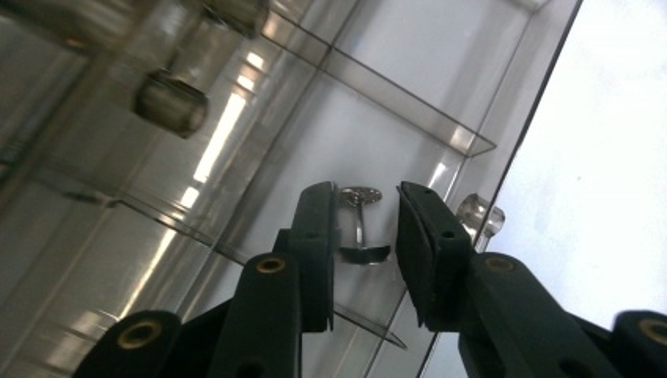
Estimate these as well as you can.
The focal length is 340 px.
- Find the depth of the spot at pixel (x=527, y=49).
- About 14.2 centimetres from the camera.
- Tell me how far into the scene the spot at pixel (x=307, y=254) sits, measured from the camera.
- 7.2 centimetres, roughly.
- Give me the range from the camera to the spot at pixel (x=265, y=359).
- 4.8 centimetres from the camera.
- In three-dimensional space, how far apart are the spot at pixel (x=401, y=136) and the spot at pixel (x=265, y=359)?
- I get 9.8 centimetres.
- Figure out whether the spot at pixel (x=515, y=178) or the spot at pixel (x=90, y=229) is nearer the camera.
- That's the spot at pixel (x=90, y=229).
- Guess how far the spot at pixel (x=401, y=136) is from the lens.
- Roughly 12.8 centimetres.
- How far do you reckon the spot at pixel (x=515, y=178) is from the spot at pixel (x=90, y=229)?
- Somewhere around 15.1 centimetres.
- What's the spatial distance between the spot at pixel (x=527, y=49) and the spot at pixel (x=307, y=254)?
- 13.3 centimetres
